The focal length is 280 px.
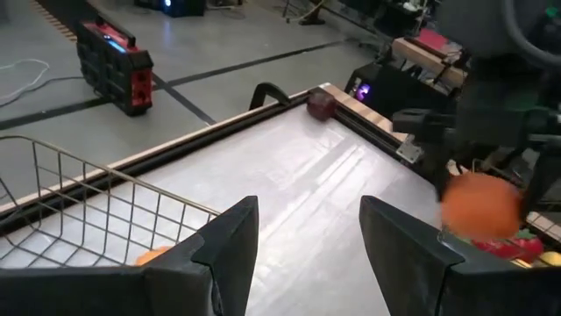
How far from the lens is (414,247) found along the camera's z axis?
0.069 metres

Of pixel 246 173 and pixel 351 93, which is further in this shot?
pixel 351 93

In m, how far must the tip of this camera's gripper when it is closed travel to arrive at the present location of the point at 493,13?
0.191

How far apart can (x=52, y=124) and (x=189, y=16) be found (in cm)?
231.1

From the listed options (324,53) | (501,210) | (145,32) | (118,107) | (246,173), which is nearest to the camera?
(501,210)

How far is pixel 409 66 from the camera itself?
1.972m

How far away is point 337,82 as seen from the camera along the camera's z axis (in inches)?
126.47

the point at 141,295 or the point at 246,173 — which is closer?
the point at 141,295

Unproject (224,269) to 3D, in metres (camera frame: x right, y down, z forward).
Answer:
(-0.014, 0.025, 0.066)

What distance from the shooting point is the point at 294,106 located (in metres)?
0.754

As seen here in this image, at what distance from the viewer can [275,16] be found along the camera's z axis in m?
4.359

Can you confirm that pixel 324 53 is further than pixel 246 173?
Yes

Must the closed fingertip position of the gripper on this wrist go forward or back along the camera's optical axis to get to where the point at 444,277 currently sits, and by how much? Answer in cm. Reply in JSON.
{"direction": "back", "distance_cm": 5.1}

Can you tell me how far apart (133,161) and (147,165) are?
0.070ft

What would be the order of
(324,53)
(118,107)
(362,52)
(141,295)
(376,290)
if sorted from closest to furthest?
(141,295), (376,290), (118,107), (324,53), (362,52)

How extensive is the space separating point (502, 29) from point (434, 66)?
1.822m

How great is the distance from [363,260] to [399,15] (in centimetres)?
457.6

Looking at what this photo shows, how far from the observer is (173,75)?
2.287m

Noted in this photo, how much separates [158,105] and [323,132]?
159.5 centimetres

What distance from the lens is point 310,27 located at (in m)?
4.434

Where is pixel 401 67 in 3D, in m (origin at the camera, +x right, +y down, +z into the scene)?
(0.832, -0.657, 1.986)

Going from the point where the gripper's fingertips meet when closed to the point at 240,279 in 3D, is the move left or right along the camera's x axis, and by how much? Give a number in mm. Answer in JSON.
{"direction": "left", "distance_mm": 22}

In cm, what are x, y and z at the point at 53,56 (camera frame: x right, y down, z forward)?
(-162.9, -73.5, 198.6)

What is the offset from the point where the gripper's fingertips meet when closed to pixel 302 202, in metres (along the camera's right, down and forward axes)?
(0.025, 0.056, 0.405)

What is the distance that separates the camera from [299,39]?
385.3cm

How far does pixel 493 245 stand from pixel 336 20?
497.0 cm

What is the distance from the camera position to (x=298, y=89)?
9.085 feet
